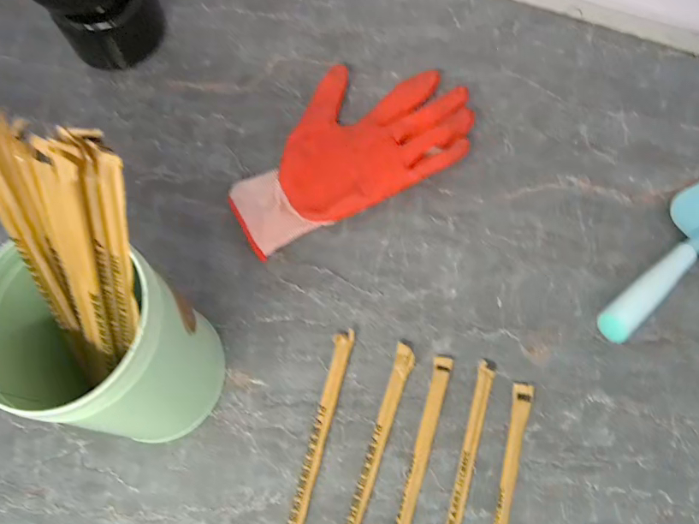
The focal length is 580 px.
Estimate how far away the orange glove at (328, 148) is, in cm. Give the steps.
Physical size ≈ 19.8 cm
Edges: (230, 198), (428, 98)
Size in the image = √((428 - 230)² + (198 - 98)²) = 222 px
Depth = focal length × physical size / size in the image = 580 × 19.8 / 222 = 51.7 cm
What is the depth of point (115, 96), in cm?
54.1
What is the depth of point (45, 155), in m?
0.285
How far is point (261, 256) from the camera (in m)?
0.482
